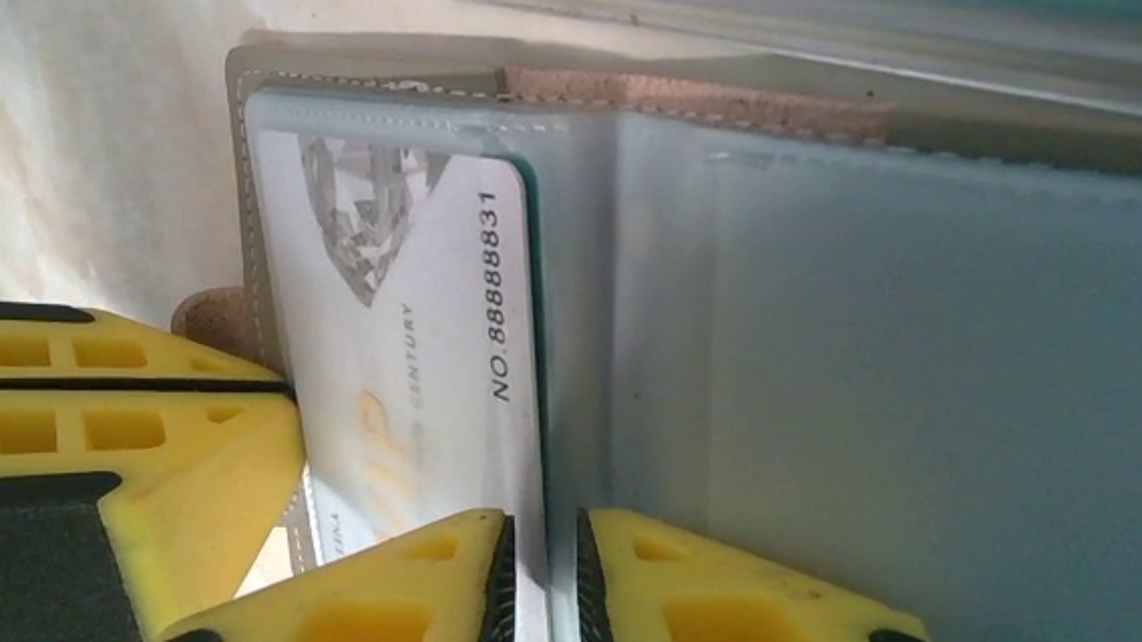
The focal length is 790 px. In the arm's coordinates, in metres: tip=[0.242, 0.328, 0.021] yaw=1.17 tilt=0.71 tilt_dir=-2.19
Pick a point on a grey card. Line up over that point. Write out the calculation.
Grey card: pixel (433, 361)
Where the gripper would land: (552, 544)
Gap right in the picture ≈ -0.019 m
Gap up in the picture ≈ 0.018 m
Picture right, in the arm's axes = (cos(yaw), sin(yaw)) = (cos(1.17), sin(1.17)) = (0.390, 0.921)
Picture up, in the arm's axes = (-sin(yaw), cos(yaw)) = (-0.921, 0.390)
Move = gap right × picture right + gap up × picture up = -0.019 × (0.390, 0.921) + 0.018 × (-0.921, 0.390) = (-0.024, -0.010) m
Target = tip + move = (0.242, 0.328) + (-0.024, -0.010) = (0.218, 0.318) m
Length of the move = √((-0.024)² + (-0.010)²) = 0.026 m
Lined up before moving (within 0.02 m)? 0.026 ≥ 0.02, so no
